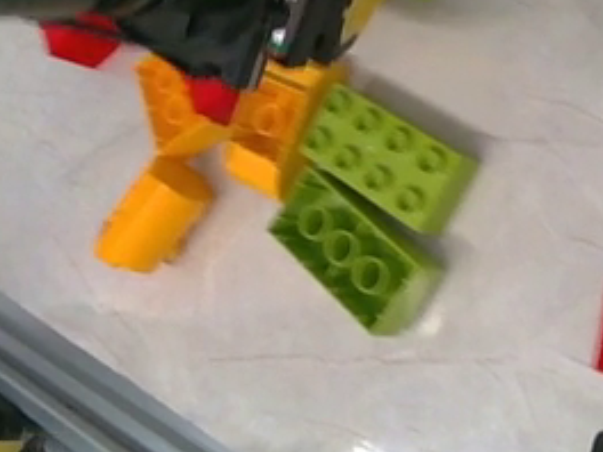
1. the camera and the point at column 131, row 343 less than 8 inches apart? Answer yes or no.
No
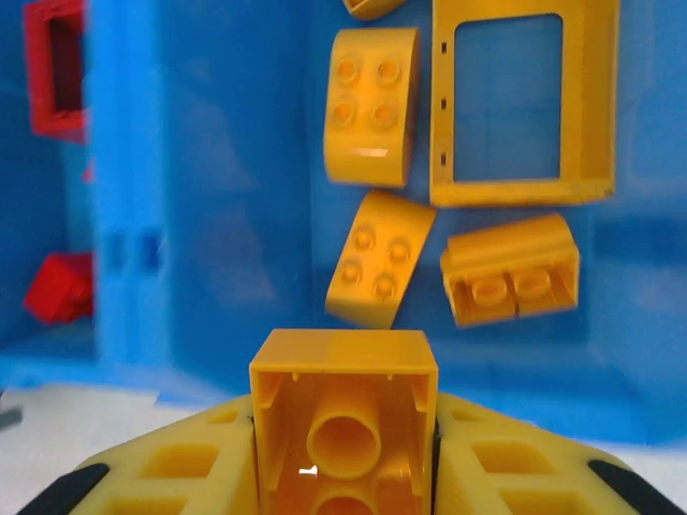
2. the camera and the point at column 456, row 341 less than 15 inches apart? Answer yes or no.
Yes
